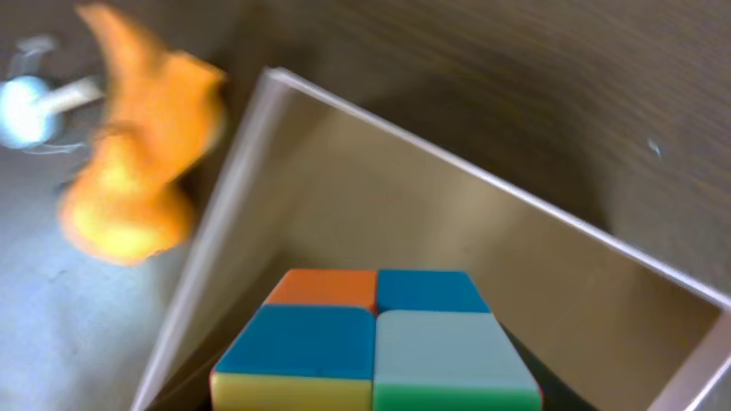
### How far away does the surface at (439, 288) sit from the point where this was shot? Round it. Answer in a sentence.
It's about 9 centimeters away.

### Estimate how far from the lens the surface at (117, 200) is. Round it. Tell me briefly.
Depth: 22 centimeters.

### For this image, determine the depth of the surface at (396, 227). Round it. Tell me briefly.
Somewhere near 25 centimeters.

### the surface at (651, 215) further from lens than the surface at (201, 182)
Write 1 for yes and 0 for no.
0

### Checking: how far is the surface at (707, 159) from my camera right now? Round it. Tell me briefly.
20 centimeters from the camera.

